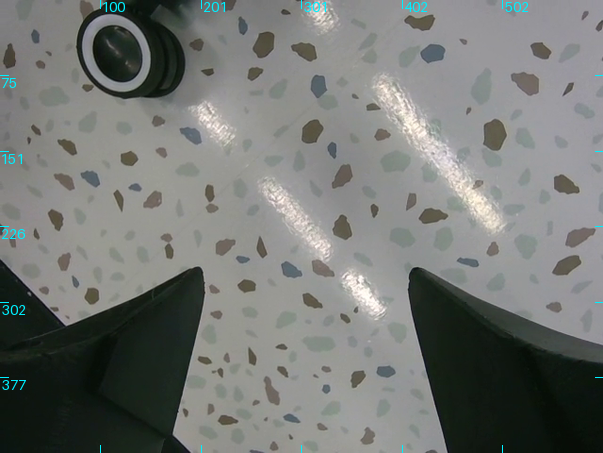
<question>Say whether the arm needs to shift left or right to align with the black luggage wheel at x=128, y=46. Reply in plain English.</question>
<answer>Left, no doubt.</answer>
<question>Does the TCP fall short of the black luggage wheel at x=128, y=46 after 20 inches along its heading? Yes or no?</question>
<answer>no</answer>
